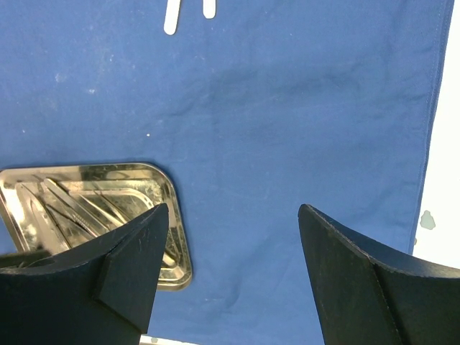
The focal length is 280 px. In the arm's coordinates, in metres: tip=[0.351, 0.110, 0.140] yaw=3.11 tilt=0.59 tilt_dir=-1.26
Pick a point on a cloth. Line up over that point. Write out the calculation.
Cloth: pixel (274, 107)
Where the gripper would land: (263, 155)
Gap right in the image ≈ 0.008 m
Gap up in the image ≈ 0.044 m
Image right, in the arm's axes = (cos(yaw), sin(yaw)) = (cos(3.11), sin(3.11)) = (-1.000, 0.032)
Image up, in the arm's axes = (-sin(yaw), cos(yaw)) = (-0.032, -1.000)
Move = gap right · image right + gap up · image up = 0.008 · (-1.000, 0.032) + 0.044 · (-0.032, -1.000) = (-0.009, -0.044) m
Goal = tip + move = (0.351, 0.110) + (-0.009, -0.044) = (0.342, 0.066) m
Length of the move = √((-0.009)² + (-0.044)²) = 0.045 m
Lined up already (within 0.02 m)? 0.045 ≥ 0.02, so no
